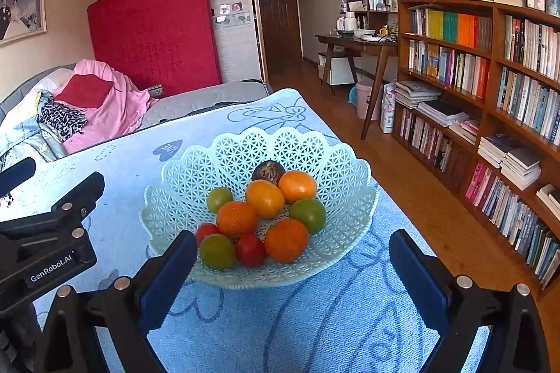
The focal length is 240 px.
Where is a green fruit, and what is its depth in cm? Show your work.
Pixel: (309, 211)
Edge pixels: (295, 202), (324, 225)
Apparent size = √((324 - 295)² + (225 - 202)²) = 37 px
True size ≈ 3.4 cm
Depth = focal length × true size / apparent size = 240 × 3.4 / 37 = 22.1 cm
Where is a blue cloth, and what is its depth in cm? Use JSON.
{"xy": [340, 342], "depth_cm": 13.5}
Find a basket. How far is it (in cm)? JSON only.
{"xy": [175, 202], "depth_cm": 22.7}
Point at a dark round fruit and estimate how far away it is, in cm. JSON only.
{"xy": [270, 171], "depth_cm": 26.7}
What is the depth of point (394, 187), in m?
1.316
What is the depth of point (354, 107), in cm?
237.3
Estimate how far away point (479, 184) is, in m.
1.006
